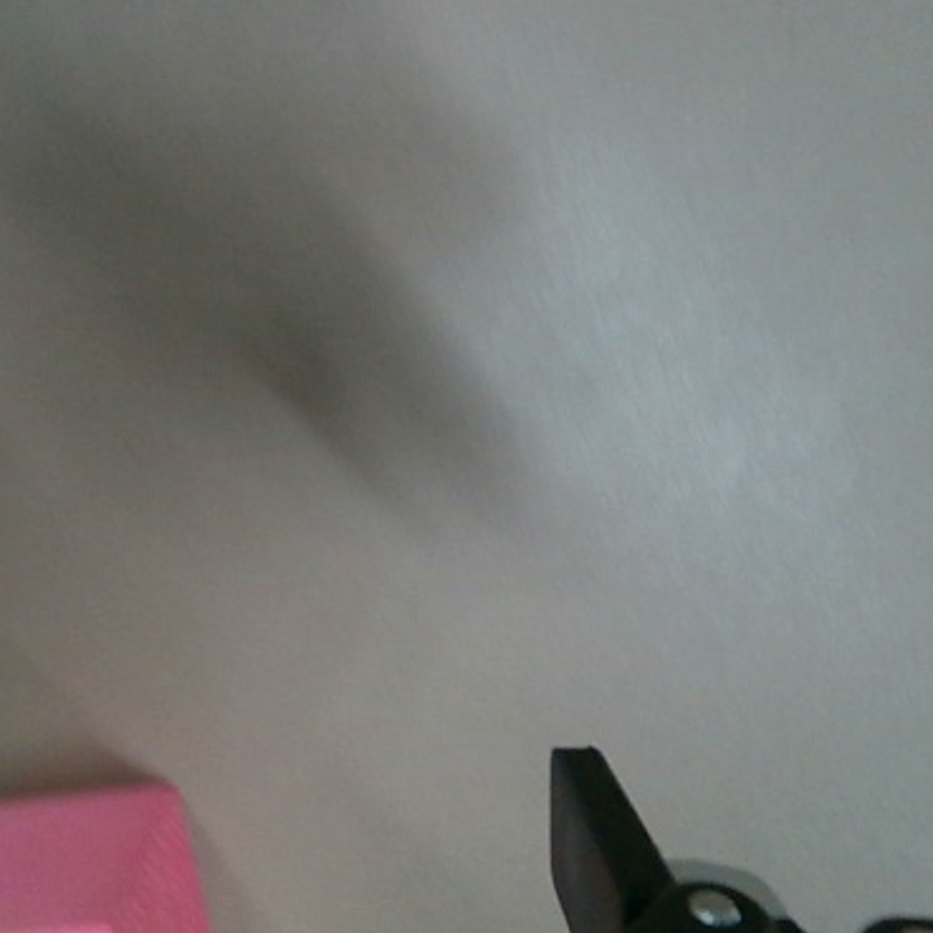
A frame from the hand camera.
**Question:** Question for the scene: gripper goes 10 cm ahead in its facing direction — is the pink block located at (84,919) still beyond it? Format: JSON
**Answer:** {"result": false}

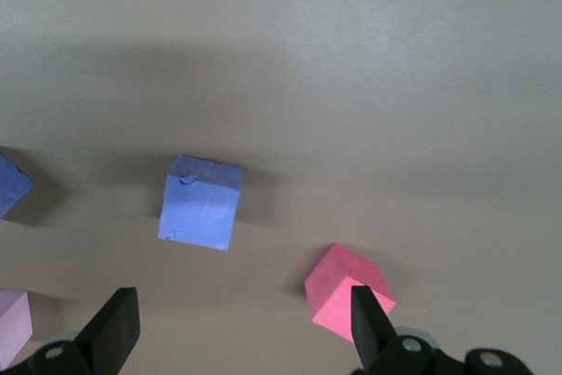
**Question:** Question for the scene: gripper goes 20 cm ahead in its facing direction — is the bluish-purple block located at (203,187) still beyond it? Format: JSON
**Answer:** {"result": false}

